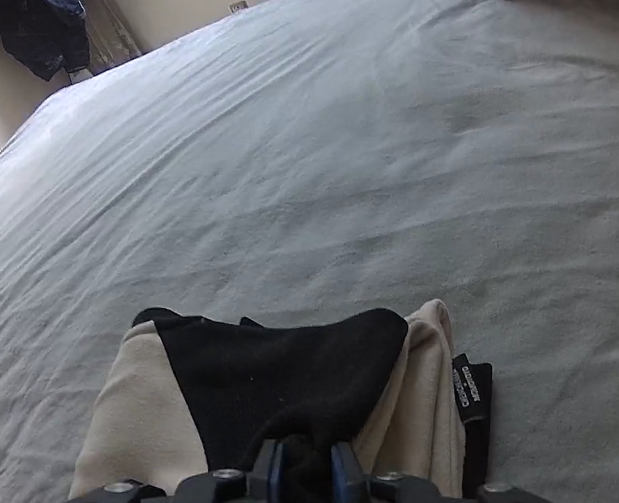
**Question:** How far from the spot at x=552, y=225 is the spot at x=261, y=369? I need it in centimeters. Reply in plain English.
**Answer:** The real-world distance between the spot at x=261, y=369 and the spot at x=552, y=225 is approximately 19.4 centimeters.

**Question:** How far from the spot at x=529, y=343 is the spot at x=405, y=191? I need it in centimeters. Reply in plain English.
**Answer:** The real-world distance between the spot at x=405, y=191 and the spot at x=529, y=343 is approximately 16.3 centimeters.

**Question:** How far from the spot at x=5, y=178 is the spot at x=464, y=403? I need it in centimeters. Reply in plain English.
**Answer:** The real-world distance between the spot at x=464, y=403 and the spot at x=5, y=178 is approximately 123.4 centimeters.

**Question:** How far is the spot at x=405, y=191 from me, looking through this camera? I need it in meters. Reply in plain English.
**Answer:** The range from the camera to the spot at x=405, y=191 is 0.359 meters.

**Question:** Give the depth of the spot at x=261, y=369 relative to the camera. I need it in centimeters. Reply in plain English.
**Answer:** The camera sees the spot at x=261, y=369 at a depth of 20.5 centimeters.

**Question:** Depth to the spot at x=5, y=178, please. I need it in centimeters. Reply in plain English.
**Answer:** The distance from the camera to the spot at x=5, y=178 is 107.8 centimeters.

